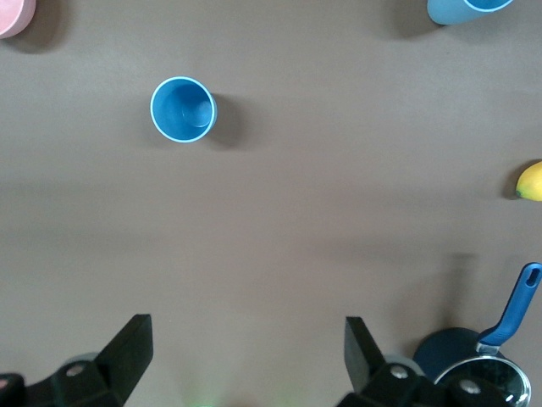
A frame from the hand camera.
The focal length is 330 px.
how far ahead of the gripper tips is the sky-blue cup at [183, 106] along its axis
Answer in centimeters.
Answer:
Approx. 35.7 cm.
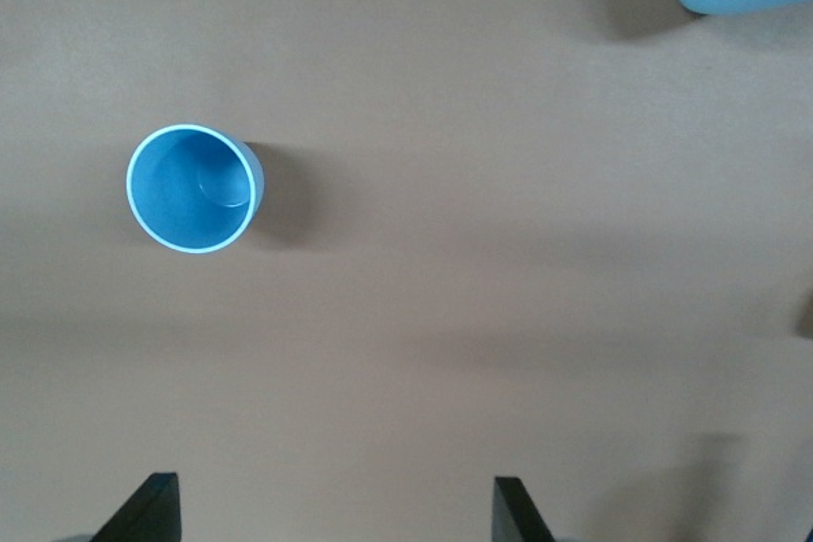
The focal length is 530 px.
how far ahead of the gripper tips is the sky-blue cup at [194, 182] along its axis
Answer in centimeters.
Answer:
Approx. 27.1 cm.
